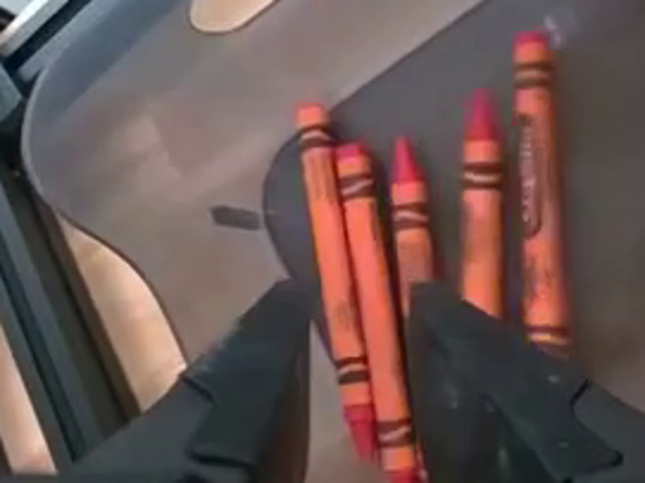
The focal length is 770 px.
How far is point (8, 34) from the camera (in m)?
0.25
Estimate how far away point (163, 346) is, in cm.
22.9
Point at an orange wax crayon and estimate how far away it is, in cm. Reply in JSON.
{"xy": [317, 146], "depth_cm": 21.0}
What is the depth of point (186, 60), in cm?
24.0
